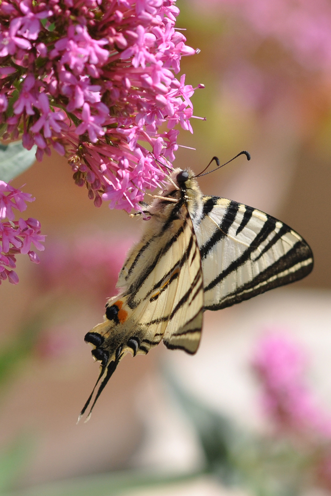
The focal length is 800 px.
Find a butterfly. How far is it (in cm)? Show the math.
Position in the image: (191, 271)
Edges: (78, 417), (265, 213)
Size in pixels = √((265 - 78)² + (417 - 213)²) = 277 px
True size ≈ 4.9 cm
Distance = focal length × true size / size in pixels = 800 × 4.9 / 277 = 14.2 cm
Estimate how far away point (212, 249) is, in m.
0.146
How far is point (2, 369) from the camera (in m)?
0.176
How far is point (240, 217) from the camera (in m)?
0.141
